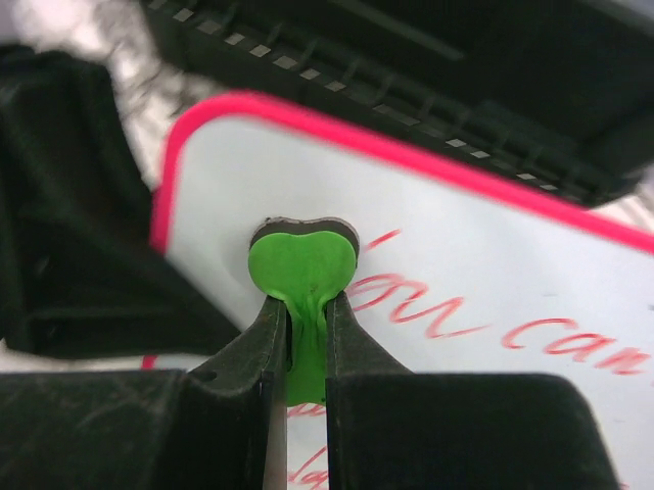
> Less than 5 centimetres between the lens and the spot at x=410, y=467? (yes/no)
Yes
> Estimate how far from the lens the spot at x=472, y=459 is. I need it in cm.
3.0 centimetres
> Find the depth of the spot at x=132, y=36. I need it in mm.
368 millimetres
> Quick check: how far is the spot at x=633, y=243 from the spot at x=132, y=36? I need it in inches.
16.4 inches
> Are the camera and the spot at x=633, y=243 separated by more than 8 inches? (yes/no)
No
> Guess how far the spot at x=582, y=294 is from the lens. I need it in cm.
15.8 centimetres
